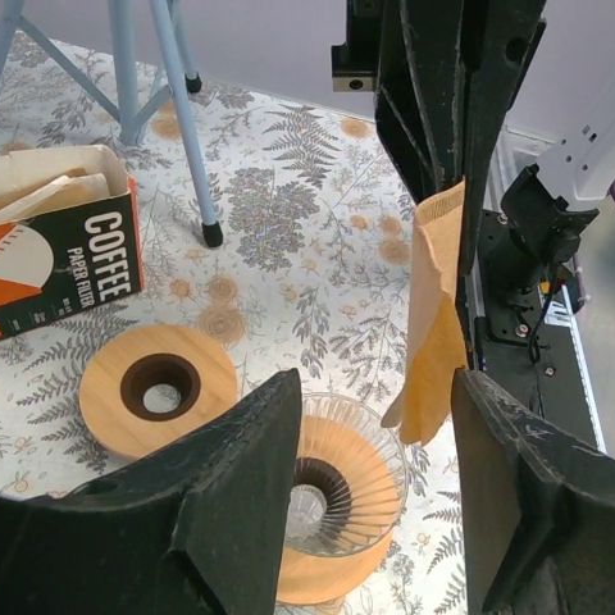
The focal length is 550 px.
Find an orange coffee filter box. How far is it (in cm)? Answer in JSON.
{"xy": [18, 221], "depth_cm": 37.5}
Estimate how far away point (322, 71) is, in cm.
79.0
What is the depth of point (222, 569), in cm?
7.7
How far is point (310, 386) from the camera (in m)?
0.511
